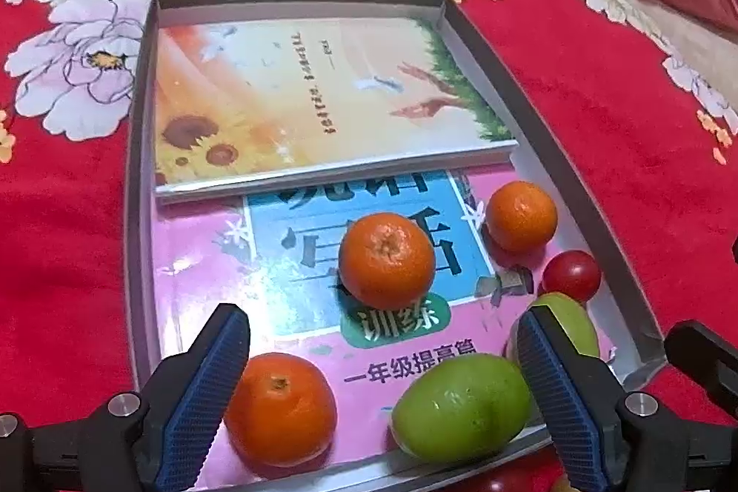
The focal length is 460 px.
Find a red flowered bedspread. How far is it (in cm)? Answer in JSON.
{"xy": [4, 134], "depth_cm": 18.9}
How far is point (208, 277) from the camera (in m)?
0.189
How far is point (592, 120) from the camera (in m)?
0.320
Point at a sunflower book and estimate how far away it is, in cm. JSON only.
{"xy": [267, 104], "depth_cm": 24.9}
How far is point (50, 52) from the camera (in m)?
0.233
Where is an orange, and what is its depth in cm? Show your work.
Position in the image: (387, 254)
Edges: (338, 261), (435, 261)
Size in pixels = 435 - 338 = 97 px
True size ≈ 4.0 cm
Distance from the camera = focal length × true size / size in pixels = 460 × 4.0 / 97 = 19.0 cm
